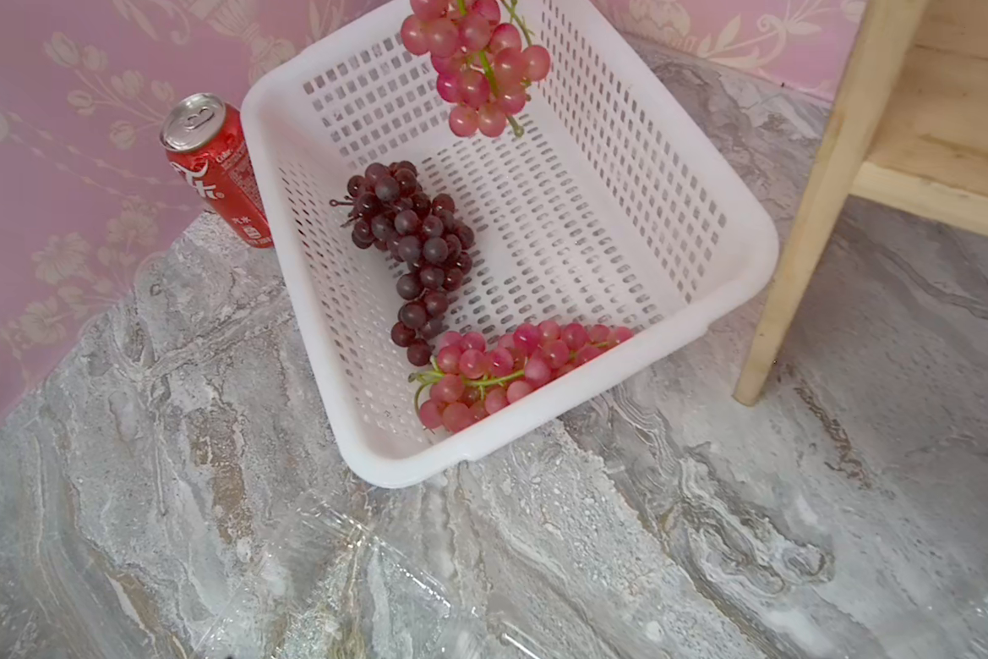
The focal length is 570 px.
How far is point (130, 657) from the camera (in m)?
0.398
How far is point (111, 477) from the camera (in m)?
0.460
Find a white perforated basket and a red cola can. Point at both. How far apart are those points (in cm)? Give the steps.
White perforated basket: pixel (621, 226), depth ≈ 44.3 cm
Red cola can: pixel (204, 141), depth ≈ 41.9 cm
Offset in the image plane ≈ 31.7 cm
Depth offset = 44.3 − 41.9 = 2.4 cm
Distance = √(offset in the image plane² + depth offset²) = √(31.7² + 2.4²) = 31.8 cm
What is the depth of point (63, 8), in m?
0.456
